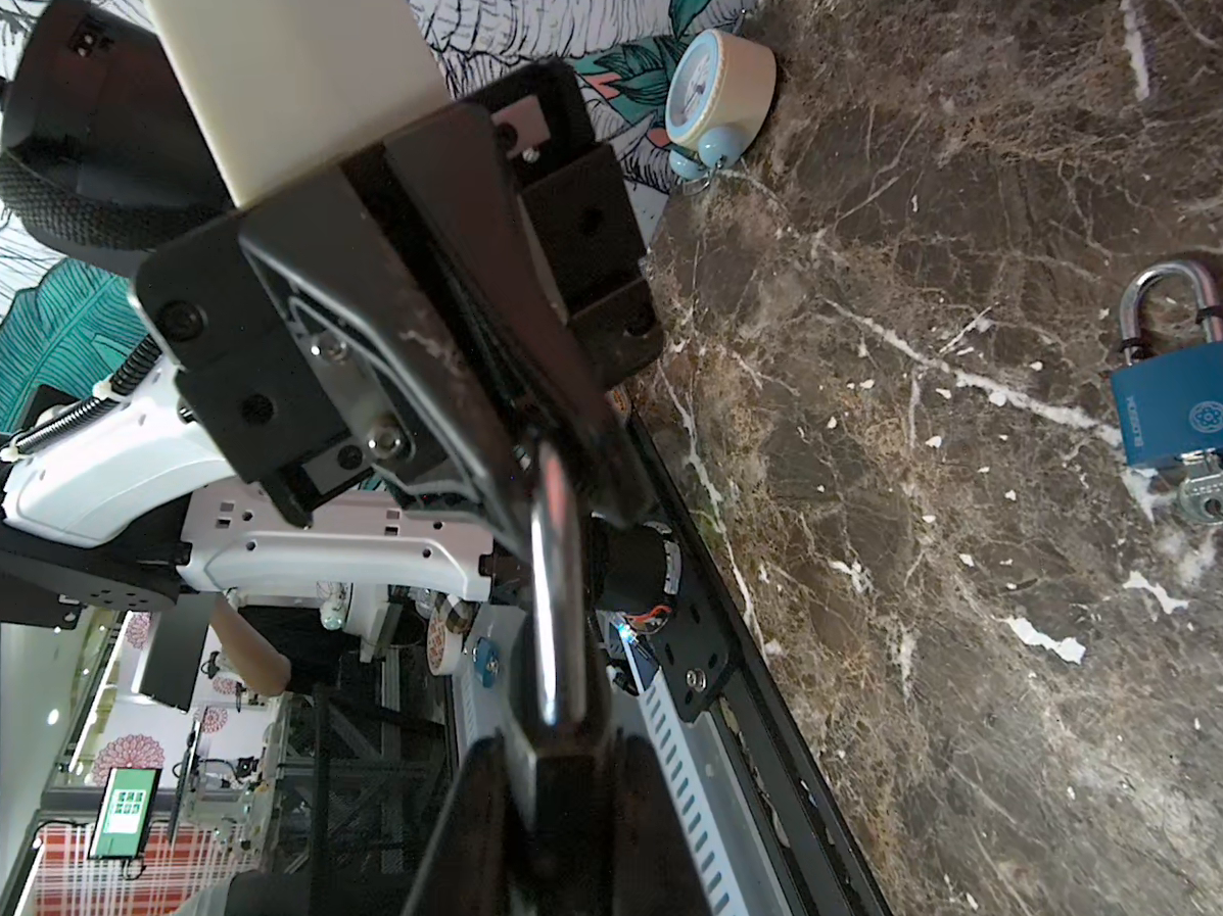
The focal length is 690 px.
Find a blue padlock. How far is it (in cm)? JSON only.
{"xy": [1186, 402], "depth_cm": 23.6}
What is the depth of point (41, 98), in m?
0.17
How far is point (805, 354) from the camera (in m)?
0.44
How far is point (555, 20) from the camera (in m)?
0.61
